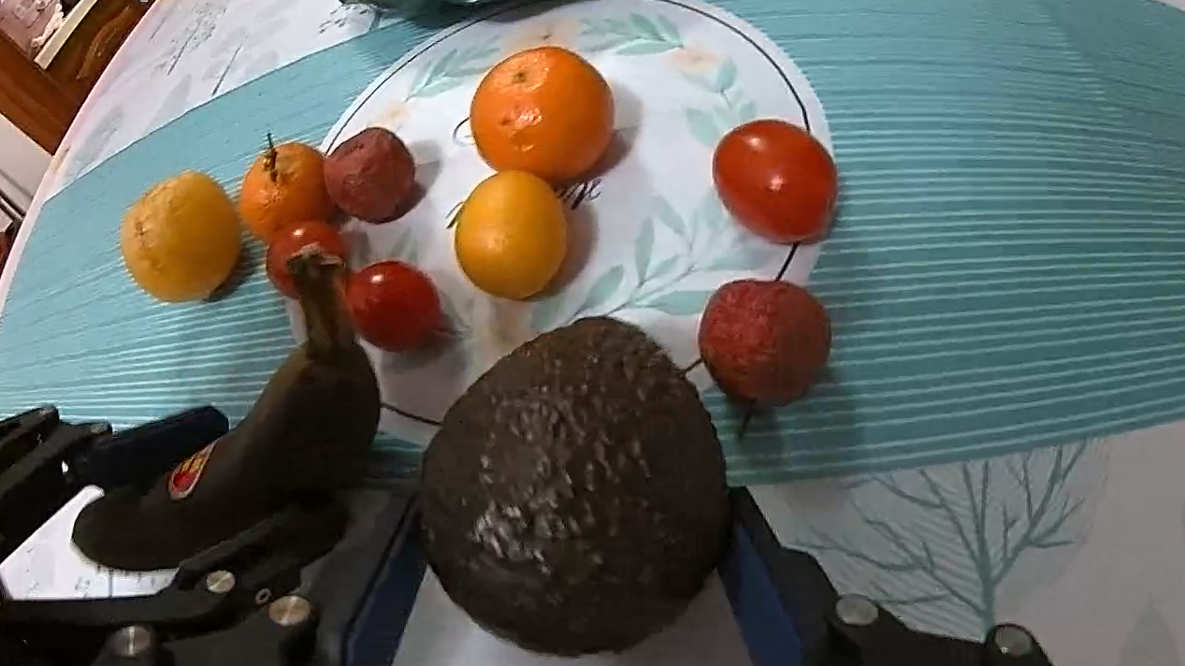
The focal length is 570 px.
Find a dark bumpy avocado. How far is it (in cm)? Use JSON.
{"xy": [576, 504], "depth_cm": 8.9}
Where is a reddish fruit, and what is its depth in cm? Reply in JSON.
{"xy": [773, 175], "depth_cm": 13.5}
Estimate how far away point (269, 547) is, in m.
0.127
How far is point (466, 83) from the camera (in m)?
0.215
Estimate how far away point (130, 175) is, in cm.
28.8
